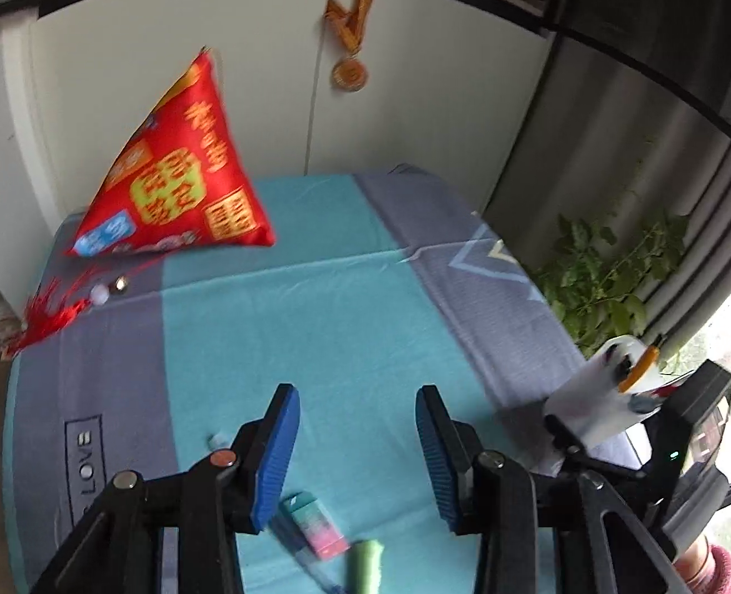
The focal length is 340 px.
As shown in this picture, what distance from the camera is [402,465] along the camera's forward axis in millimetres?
221

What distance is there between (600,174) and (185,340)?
84.0 centimetres

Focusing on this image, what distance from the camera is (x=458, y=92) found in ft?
2.026

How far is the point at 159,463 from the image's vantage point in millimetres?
184

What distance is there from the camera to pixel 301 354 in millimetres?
268

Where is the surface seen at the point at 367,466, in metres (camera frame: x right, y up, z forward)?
(0.002, -0.118, 0.217)

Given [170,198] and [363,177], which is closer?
[170,198]

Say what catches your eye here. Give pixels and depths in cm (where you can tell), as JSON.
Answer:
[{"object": "medal", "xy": [350, 76], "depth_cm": 51.1}, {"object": "red pyramid cushion", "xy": [178, 179], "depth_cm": 24.2}, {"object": "green marker", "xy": [365, 584], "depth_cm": 15.4}, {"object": "blue pen", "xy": [314, 568], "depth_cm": 16.2}, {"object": "leafy plant", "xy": [605, 279]}, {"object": "teal-and-pink eraser", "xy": [318, 526], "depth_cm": 17.4}]

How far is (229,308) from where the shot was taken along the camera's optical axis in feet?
0.926

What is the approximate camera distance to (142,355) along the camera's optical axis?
23.4 centimetres

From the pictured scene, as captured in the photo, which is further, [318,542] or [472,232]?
[472,232]

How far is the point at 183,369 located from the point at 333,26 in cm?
55.4

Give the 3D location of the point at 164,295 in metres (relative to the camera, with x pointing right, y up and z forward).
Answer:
(-0.185, 0.003, 0.275)

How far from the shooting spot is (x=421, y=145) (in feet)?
2.306

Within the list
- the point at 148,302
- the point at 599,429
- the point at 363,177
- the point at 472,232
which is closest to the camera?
the point at 599,429

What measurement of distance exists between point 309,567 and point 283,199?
381 mm

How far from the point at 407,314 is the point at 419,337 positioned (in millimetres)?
27

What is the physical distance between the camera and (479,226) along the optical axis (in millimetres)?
434
